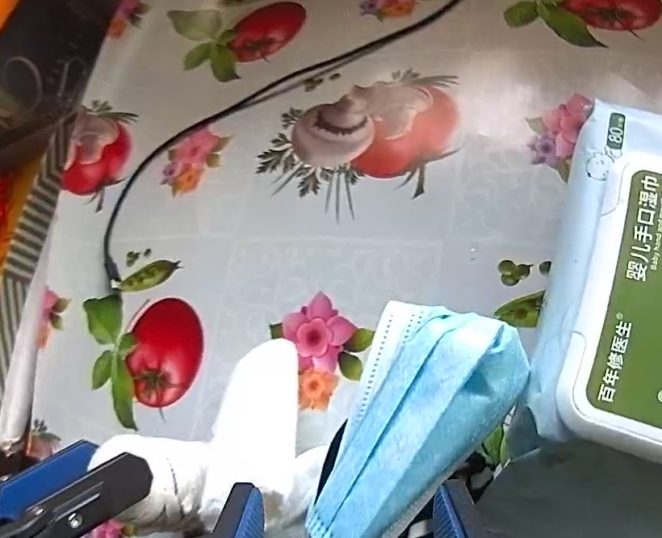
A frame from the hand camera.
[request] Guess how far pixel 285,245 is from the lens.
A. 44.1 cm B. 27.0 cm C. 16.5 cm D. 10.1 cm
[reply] B. 27.0 cm
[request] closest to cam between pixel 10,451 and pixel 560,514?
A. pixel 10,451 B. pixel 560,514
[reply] B. pixel 560,514
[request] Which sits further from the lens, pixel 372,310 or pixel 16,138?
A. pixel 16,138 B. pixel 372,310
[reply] A. pixel 16,138
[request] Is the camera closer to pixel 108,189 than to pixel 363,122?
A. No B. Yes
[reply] A. No
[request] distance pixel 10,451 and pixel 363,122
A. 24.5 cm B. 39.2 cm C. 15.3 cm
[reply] B. 39.2 cm
